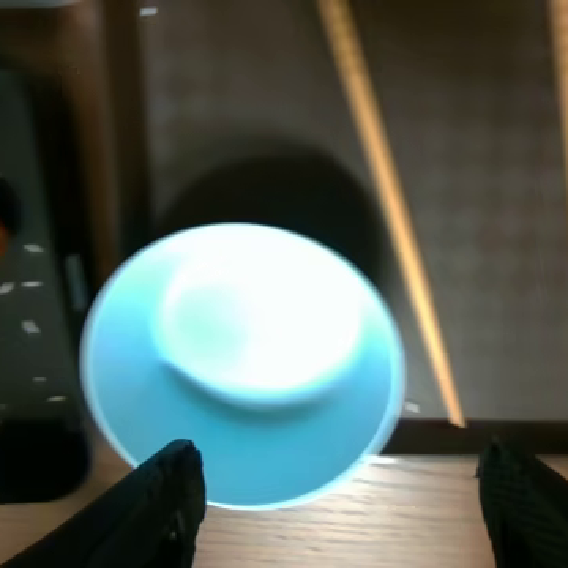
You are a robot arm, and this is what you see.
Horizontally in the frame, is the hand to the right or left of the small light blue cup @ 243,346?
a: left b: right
b
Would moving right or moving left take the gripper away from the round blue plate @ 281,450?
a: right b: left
a
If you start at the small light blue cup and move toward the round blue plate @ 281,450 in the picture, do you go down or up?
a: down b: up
a
